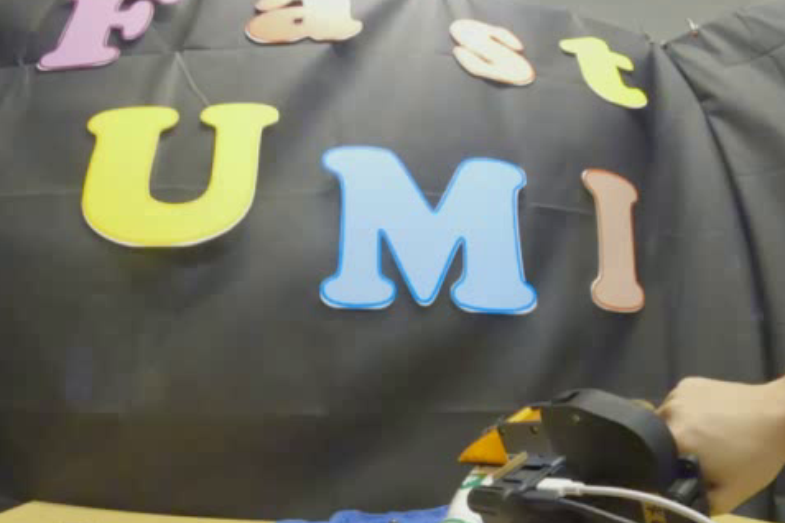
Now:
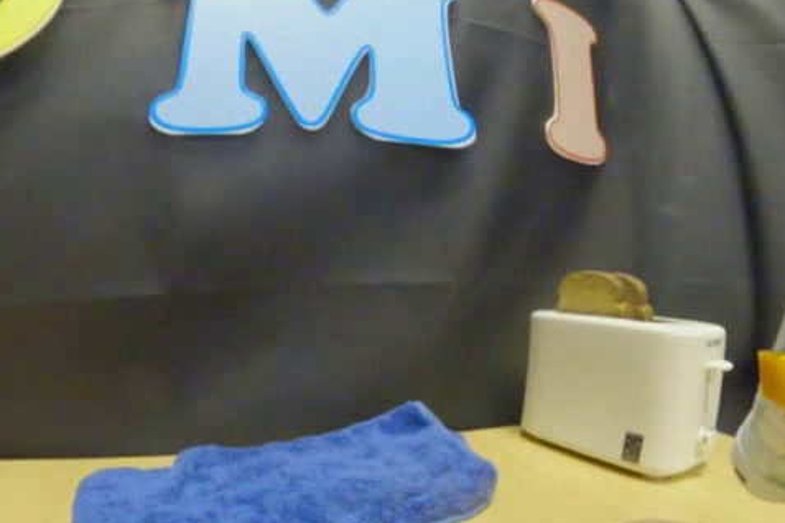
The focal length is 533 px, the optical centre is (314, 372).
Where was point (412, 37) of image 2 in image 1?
[492, 227]
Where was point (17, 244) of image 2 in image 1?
[229, 372]
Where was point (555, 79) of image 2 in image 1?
[600, 244]
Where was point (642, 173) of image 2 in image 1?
[674, 312]
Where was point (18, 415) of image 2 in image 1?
[216, 486]
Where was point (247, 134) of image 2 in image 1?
[384, 308]
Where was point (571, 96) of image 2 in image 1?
[613, 256]
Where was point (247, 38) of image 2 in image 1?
[381, 234]
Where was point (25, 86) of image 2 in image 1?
[230, 254]
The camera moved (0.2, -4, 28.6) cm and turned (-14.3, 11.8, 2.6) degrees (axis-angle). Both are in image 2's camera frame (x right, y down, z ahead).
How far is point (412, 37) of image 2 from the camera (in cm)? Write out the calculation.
Same point in image 1: (492, 227)
Lens distortion: too large to triangulate
Depth: about 52.0 cm
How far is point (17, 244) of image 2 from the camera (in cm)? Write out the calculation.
Same point in image 1: (229, 372)
Lens distortion: too large to triangulate
Depth: about 46.3 cm
